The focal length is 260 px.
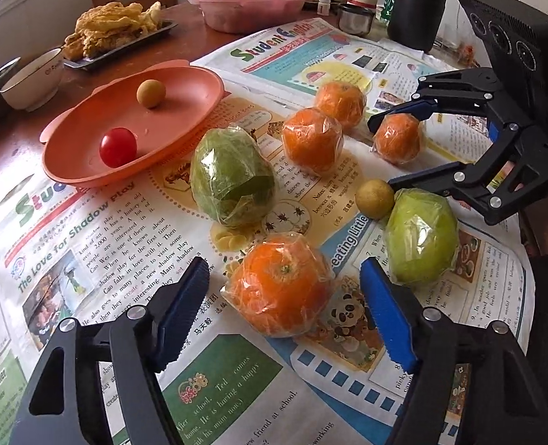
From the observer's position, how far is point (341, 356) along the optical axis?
4.20 inches

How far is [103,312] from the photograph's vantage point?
0.107 metres

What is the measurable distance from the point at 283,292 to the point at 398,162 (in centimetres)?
13.3

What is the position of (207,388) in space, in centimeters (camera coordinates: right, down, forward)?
(-3.0, 7.4, 9.5)

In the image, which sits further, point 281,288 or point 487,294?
point 487,294

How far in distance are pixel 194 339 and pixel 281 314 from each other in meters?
0.048

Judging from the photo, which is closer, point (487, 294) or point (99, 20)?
point (487, 294)

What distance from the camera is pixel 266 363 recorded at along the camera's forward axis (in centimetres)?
10.4

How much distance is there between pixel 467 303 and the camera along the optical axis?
117 mm

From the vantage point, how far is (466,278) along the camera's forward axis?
12.6 centimetres

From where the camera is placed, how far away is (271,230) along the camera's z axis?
5.59 inches

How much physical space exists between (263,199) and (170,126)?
4.67 inches

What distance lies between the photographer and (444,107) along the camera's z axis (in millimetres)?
155

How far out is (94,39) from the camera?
0.906 ft

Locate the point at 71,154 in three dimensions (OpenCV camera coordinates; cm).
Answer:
(-16.2, -4.9, 15.4)

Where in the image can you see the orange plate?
[183, 132]

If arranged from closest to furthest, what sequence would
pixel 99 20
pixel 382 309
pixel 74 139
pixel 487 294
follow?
pixel 382 309, pixel 487 294, pixel 74 139, pixel 99 20

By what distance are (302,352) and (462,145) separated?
240mm
